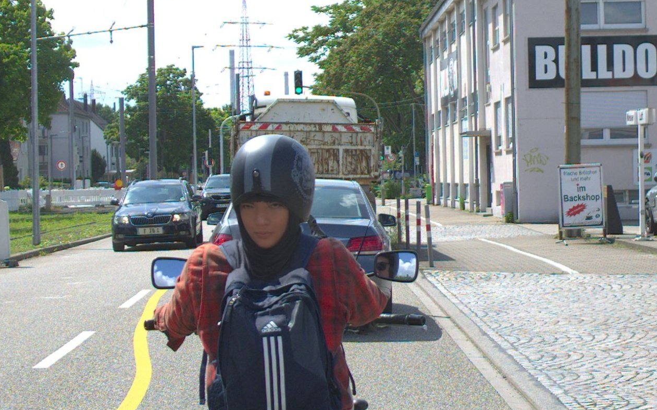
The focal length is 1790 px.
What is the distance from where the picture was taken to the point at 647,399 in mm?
11848

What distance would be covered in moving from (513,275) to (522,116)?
91.3ft

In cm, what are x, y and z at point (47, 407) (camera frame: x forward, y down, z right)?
(1185, 133, -186)

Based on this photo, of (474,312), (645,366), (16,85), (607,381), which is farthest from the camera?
(16,85)

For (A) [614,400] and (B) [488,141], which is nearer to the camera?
(A) [614,400]

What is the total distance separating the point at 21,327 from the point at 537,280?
8758 millimetres

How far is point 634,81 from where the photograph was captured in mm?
49512

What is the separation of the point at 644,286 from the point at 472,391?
9.66 m

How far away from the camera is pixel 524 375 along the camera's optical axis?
13.4m

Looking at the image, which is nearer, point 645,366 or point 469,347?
point 645,366

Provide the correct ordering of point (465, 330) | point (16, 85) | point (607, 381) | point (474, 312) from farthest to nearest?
point (16, 85) > point (474, 312) > point (465, 330) > point (607, 381)

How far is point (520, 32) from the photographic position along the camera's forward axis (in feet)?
172

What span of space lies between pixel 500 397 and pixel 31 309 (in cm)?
896

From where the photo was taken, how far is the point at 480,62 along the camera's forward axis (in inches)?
2639

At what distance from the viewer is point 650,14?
4960 cm

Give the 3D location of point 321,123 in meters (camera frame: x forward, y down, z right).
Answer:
(35.57, -1.62, -0.14)

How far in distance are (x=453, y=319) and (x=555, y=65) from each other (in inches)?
1238

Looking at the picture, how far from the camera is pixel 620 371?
44.3ft

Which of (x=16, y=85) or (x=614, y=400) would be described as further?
(x=16, y=85)

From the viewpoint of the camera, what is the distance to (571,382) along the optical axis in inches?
511

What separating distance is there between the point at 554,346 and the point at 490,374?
152 cm

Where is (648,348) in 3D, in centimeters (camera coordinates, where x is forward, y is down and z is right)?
(1488, 119, 268)

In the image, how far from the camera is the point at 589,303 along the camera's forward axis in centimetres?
2016
